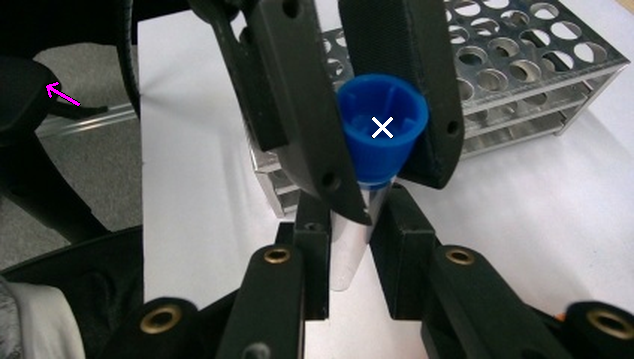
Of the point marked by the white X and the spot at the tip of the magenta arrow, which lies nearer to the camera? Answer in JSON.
{"value": "point marked by the white X"}
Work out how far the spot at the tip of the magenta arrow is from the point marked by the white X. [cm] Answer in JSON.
{"value_cm": 35.1}
